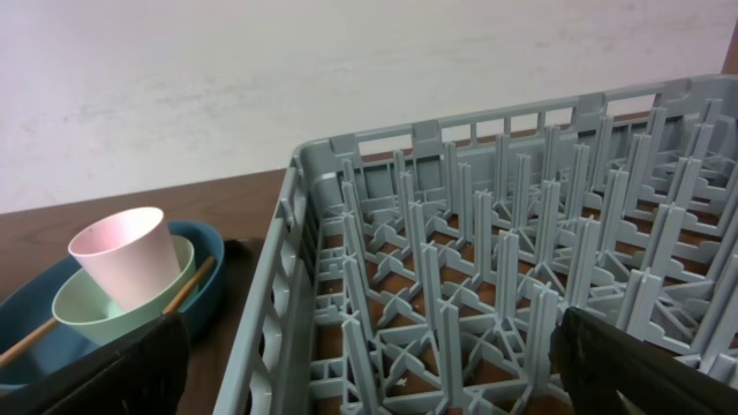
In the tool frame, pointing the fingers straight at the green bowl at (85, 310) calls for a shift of 25.8 centimetres to the left and 15.8 centimetres down.
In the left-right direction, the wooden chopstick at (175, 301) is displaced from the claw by 15.9 centimetres to the left.
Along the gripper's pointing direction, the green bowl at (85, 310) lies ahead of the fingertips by 19.6 centimetres.
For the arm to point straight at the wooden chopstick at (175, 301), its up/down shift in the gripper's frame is 13.0 centimetres down.
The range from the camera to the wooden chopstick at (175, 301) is 31.0 centimetres.
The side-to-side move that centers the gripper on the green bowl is 25.8 centimetres to the left.
